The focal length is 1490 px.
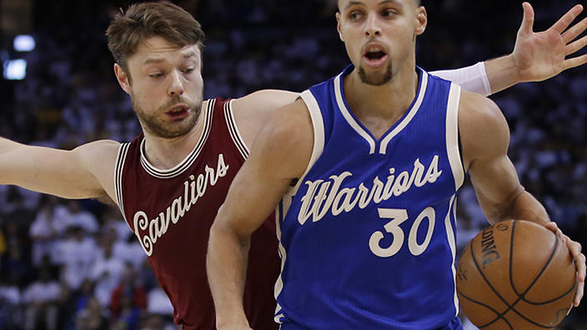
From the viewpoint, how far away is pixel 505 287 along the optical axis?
17.0 ft

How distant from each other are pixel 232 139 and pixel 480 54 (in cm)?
2193

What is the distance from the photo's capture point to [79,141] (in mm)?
25937

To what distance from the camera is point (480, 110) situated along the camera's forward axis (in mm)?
4969

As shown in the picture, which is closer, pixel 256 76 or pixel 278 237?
pixel 278 237

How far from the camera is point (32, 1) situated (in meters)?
35.7

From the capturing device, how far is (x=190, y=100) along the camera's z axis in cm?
633

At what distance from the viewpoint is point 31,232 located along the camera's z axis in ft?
71.4

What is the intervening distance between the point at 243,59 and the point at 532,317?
2611 cm

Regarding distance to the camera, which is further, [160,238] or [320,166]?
[160,238]

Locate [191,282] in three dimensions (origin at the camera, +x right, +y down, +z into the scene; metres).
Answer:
(-0.44, 0.51, 6.49)

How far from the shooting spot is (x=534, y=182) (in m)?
19.4

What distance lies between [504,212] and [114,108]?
23316 mm

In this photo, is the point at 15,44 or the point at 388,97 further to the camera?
the point at 15,44

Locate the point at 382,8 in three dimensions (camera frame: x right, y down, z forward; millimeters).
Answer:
(290, -511, 4883)

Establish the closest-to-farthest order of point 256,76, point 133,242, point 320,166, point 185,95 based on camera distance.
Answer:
point 320,166
point 185,95
point 133,242
point 256,76

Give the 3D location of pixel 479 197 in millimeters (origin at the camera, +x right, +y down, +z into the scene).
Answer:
(709, 126, 5707)

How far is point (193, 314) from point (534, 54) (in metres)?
1.87

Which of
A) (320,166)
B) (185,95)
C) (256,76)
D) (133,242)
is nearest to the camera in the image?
(320,166)

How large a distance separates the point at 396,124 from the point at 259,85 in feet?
79.7

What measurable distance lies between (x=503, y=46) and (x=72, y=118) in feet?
27.0

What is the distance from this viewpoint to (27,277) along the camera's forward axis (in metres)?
21.0

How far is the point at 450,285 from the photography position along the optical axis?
5.27m
